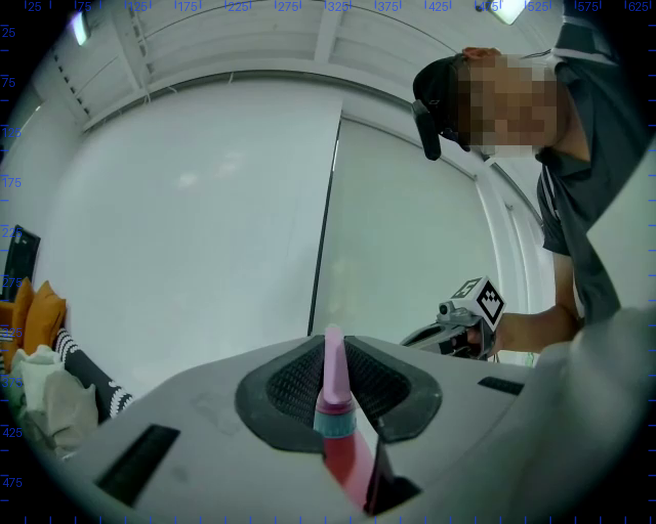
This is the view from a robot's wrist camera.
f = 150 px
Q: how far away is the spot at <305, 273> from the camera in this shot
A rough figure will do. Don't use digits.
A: four hundred fifty-four millimetres
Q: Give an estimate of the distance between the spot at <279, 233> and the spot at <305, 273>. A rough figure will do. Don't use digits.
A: one hundred fifty-two millimetres
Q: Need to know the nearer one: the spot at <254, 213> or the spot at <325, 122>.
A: the spot at <254, 213>
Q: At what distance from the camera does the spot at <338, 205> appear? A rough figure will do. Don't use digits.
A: seven hundred forty-seven millimetres
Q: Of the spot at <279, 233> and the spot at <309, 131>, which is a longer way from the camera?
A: the spot at <309, 131>
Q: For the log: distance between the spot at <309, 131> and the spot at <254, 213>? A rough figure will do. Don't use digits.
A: five hundred nineteen millimetres
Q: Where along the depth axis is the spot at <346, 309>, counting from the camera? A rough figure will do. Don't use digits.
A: six hundred thirty-four millimetres
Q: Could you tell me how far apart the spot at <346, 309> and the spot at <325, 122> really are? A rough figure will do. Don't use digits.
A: nine hundred fifty-eight millimetres
